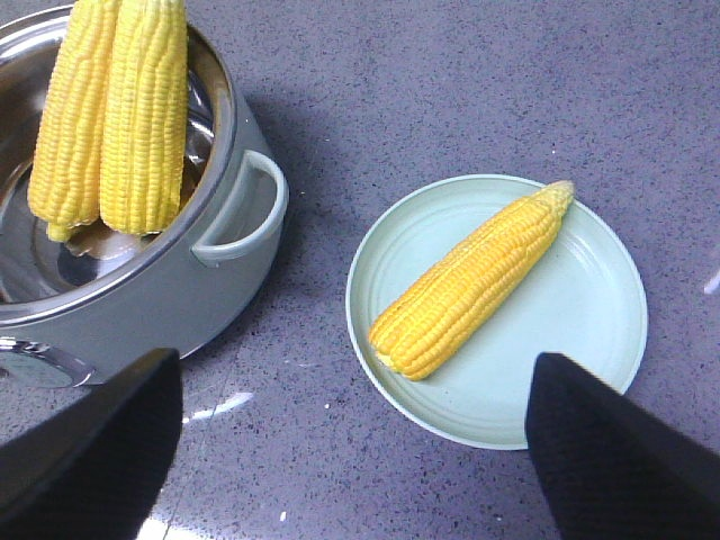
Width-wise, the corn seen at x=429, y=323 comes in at 5 centimetres.
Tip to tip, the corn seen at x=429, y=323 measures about 18 centimetres.
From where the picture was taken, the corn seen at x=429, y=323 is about 35 centimetres away.
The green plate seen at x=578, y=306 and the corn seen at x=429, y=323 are 11 centimetres apart.
